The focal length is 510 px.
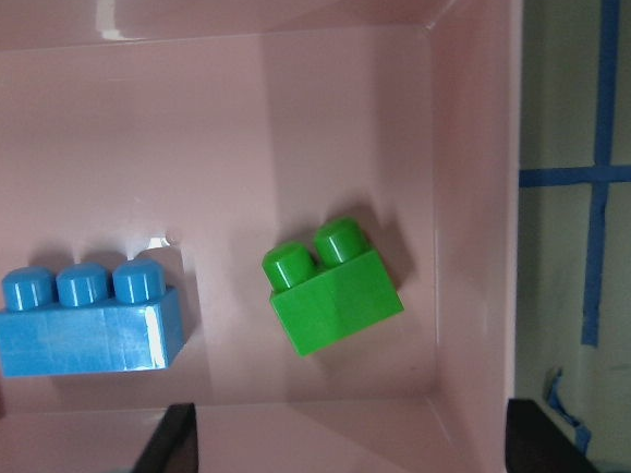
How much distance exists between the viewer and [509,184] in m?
0.192

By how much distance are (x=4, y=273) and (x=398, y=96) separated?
0.834 feet

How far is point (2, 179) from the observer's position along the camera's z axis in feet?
0.956

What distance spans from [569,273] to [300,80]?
0.194 meters

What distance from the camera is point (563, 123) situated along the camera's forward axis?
288 mm

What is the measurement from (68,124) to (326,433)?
229mm

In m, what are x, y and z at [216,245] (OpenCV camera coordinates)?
(-0.058, 0.005, 0.299)

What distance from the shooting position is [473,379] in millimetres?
243

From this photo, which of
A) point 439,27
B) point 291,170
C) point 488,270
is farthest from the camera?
point 291,170

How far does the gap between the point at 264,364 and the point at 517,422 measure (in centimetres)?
19.8

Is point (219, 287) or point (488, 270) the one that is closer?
point (488, 270)

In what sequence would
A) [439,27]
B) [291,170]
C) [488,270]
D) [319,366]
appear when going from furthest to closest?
1. [319,366]
2. [291,170]
3. [439,27]
4. [488,270]

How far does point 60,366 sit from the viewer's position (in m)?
0.279

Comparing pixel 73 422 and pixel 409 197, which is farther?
pixel 73 422

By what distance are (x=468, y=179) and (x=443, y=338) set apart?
10.4 centimetres

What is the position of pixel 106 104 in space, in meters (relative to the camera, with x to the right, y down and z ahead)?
(-0.118, -0.075, 0.283)

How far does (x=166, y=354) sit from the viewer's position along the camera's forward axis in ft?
0.915

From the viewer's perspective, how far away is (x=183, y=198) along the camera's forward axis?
293 millimetres

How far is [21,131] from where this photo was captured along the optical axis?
286mm

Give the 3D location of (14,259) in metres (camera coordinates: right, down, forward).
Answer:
(-0.180, 0.014, 0.301)

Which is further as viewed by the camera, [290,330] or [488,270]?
[290,330]

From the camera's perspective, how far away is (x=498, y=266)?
0.204 m

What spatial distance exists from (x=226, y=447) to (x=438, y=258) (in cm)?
16.1
